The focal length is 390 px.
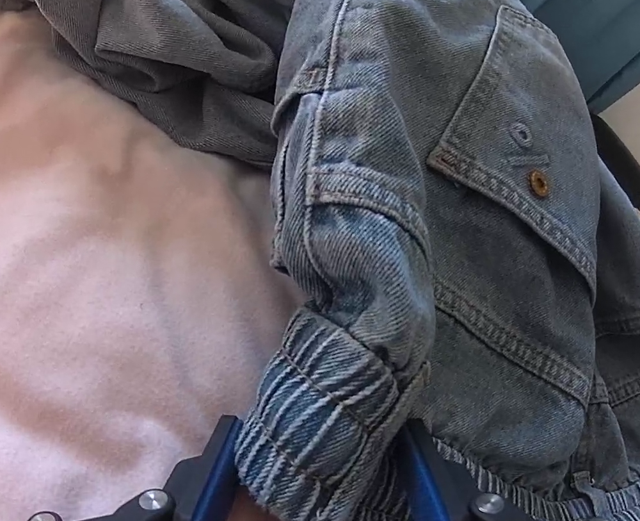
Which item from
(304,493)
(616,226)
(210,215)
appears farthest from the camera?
(616,226)

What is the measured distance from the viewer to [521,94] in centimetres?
13.1

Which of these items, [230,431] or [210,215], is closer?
[230,431]

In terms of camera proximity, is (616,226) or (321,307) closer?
(321,307)

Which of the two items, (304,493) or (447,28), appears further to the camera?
(447,28)

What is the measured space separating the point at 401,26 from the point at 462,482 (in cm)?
13.0

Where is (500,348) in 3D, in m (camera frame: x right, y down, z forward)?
(0.060, 0.027, 0.118)

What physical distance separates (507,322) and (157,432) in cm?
11.3

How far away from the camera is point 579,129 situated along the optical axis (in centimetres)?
14.7

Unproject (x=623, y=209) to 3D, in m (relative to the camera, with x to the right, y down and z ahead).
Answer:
(0.160, -0.035, 0.162)

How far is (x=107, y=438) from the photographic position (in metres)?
0.080

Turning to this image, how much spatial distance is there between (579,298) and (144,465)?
158mm

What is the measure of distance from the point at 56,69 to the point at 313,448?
0.596ft

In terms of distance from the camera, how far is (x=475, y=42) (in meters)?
0.126

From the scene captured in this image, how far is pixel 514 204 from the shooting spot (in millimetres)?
117

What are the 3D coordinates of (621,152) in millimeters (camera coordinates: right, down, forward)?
(1231, -508, 1226)

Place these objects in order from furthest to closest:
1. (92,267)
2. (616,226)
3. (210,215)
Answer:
(616,226) > (210,215) > (92,267)

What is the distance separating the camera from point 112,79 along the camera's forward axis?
0.134 metres

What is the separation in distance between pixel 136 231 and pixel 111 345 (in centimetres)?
4.1

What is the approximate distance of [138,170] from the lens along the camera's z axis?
0.132 meters

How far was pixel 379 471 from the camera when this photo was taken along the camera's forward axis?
91 mm

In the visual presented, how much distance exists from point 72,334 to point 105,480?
40 mm

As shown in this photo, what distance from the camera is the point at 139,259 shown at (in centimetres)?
11.4
